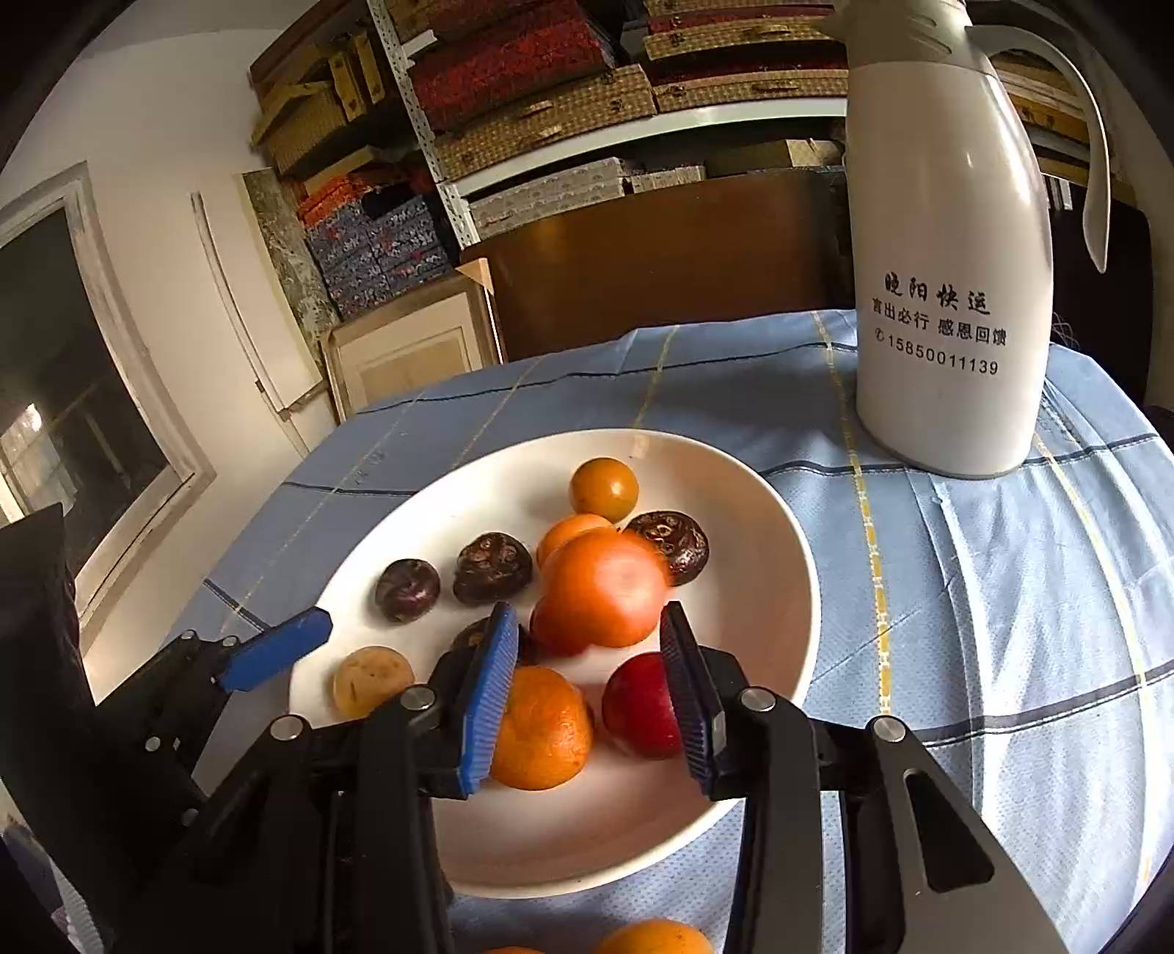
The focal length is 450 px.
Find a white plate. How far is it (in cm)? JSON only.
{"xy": [778, 558], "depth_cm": 17.9}
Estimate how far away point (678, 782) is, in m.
0.129
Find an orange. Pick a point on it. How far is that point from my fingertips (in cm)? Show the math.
Where the fingertips would meet: pixel (594, 624), depth ≈ 12.9 cm
Orange: pixel (604, 588), depth ≈ 17.6 cm
Forward = object depth - fingertip depth = 17.6 - 12.9 = 4.7 cm
Right of the fingertips ≈ 0.4 cm
Down from the fingertips ≈ -0.2 cm
Straight-line distance = √(forward² + right² + down²) = √(4.7² + 0.4² + (-0.2)²) = 4.7 cm
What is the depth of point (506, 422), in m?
0.414
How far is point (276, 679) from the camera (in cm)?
23.7
